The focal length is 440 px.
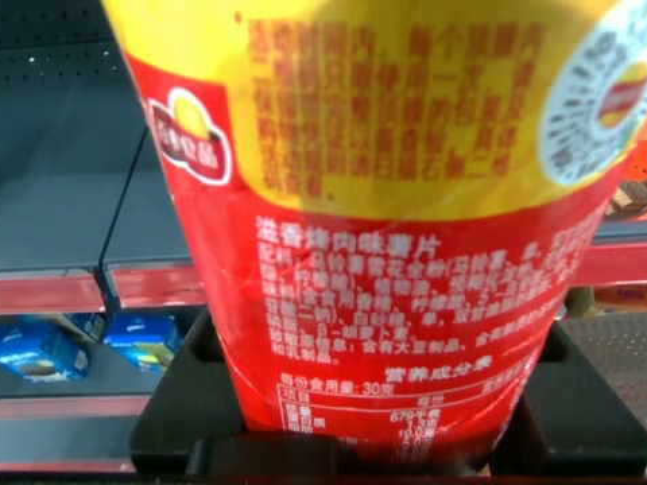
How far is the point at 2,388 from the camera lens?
2.672ft

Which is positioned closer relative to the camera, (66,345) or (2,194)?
(2,194)

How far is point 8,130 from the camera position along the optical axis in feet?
1.836

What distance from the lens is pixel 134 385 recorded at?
0.787 m

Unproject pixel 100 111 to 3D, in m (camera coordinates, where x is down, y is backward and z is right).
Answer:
(-0.164, -0.553, -0.278)

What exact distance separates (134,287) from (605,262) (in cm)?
45.5

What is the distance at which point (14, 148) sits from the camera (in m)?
0.539

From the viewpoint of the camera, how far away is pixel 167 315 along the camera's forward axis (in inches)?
27.94

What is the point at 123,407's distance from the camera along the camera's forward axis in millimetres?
784

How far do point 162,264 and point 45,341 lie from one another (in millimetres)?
423

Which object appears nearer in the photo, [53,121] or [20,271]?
[20,271]

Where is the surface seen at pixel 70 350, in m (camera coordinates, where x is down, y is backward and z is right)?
(0.185, -0.754, -0.429)

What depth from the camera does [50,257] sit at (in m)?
0.436

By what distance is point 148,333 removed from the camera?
0.701m

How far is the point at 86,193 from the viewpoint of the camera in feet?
1.572

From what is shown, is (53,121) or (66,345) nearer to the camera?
(53,121)

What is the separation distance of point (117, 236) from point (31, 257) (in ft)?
0.281

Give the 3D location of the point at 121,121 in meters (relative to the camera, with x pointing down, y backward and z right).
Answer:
(-0.146, -0.535, -0.243)

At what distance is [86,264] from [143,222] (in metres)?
0.065

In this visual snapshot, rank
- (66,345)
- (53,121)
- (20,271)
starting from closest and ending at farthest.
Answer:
(20,271) < (53,121) < (66,345)

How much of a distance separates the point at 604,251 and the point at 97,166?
53.0cm

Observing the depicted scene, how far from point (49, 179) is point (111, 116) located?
0.107 meters

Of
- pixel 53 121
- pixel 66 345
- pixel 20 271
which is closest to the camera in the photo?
pixel 20 271
